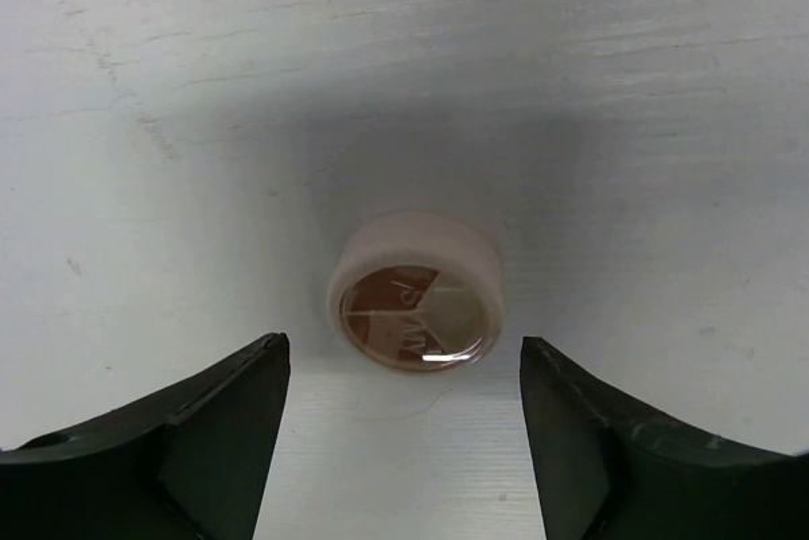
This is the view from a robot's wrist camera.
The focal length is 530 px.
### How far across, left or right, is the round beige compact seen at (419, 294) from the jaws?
right by 0.5 cm

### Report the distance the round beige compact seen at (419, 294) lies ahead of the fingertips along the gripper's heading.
~0.6 cm

